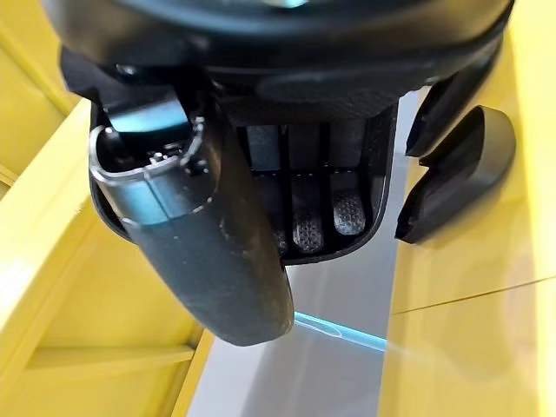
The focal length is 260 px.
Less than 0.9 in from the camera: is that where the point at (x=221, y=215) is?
No
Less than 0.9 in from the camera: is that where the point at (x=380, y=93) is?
No
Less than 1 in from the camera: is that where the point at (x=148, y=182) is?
No
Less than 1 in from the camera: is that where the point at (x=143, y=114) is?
No
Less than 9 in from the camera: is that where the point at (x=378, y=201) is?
Yes
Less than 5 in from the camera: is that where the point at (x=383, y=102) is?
Yes
